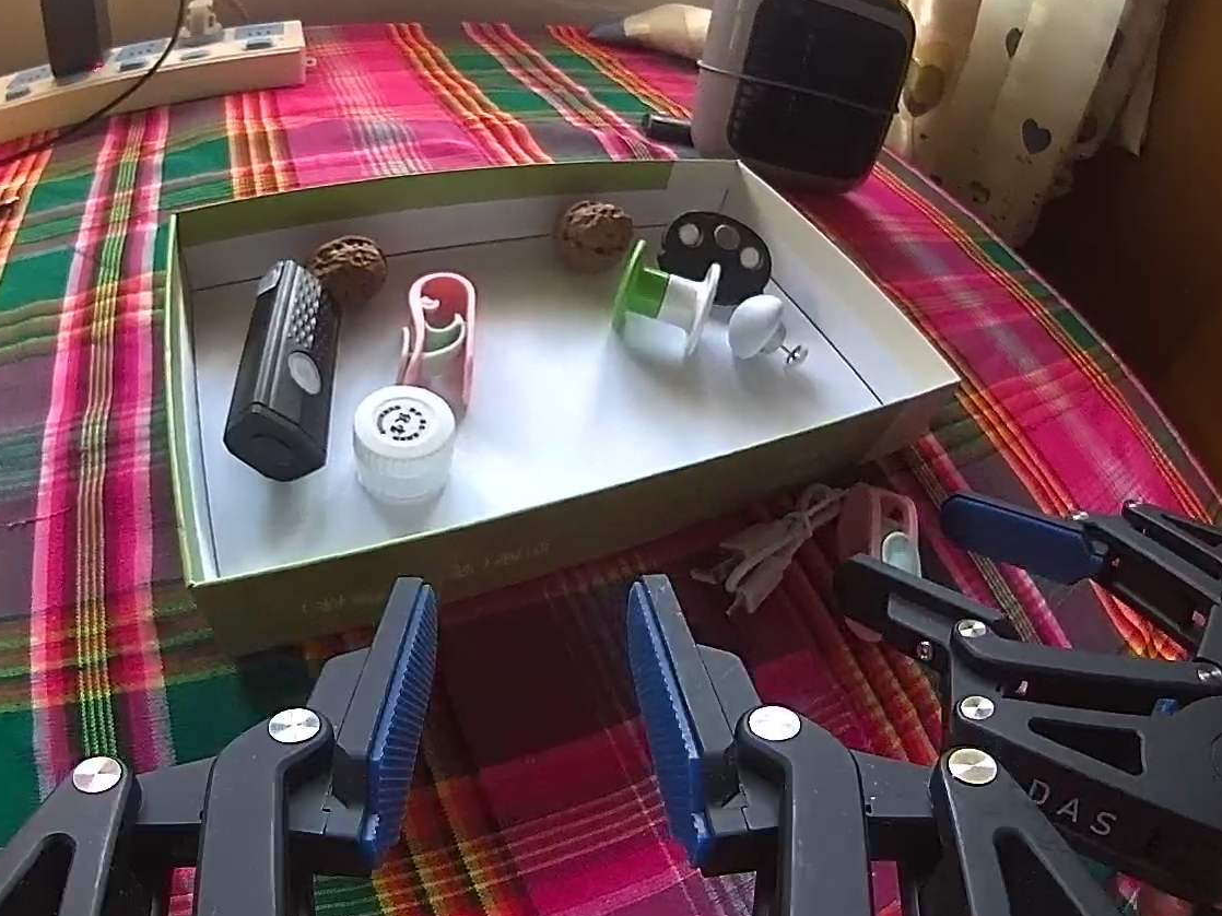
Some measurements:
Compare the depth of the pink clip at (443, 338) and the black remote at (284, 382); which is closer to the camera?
black remote
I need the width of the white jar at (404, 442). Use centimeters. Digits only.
2.6
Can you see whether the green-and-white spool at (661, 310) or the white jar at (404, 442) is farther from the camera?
green-and-white spool
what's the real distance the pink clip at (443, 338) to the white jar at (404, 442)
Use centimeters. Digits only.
4.9
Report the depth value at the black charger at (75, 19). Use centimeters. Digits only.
28.5
